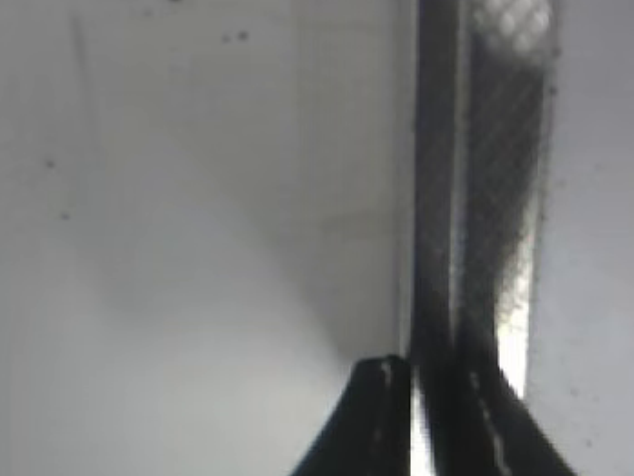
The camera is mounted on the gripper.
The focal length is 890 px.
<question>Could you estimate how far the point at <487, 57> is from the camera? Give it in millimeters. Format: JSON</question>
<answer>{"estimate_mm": 106}</answer>
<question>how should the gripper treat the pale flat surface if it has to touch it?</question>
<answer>light contact, avoid scraping it</answer>
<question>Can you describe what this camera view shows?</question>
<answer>A blurry close-up of a pale, speckled flat surface with a dark and shiny vertical strip running down the right of centre, and dark gripper tips at the bottom.</answer>
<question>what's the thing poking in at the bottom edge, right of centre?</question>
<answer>dark gripper fingertips</answer>
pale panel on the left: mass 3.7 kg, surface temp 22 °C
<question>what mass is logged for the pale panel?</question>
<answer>The pale panel's mass is logged as 3.7 kg.</answer>
